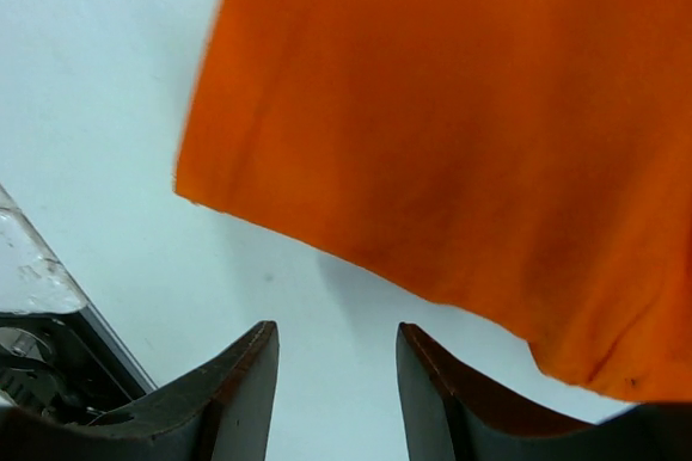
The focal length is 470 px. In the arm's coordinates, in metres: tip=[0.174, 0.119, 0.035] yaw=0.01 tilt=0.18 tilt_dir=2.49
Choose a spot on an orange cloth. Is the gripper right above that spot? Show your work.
Orange cloth: pixel (502, 143)
Spot straight below the gripper: (347, 268)
Error right in the picture: about 0.044 m
Error up in the picture: about 0.054 m
Picture right, in the arm's axes = (cos(yaw), sin(yaw)) = (cos(0.01), sin(0.01)) = (1.000, 0.010)
Picture up, in the arm's axes = (-sin(yaw), cos(yaw)) = (-0.010, 1.000)
Move = error right * picture right + error up * picture up = 0.044 * (1.000, 0.010) + 0.054 * (-0.010, 1.000) = (0.043, 0.054) m
Goal = tip + move = (0.174, 0.119) + (0.043, 0.054) = (0.217, 0.173) m
Distance to move = sqrt(0.043^2 + 0.054^2) = 0.069 m
Lined up (within 0.02 m)? 0.069 >= 0.02, so no
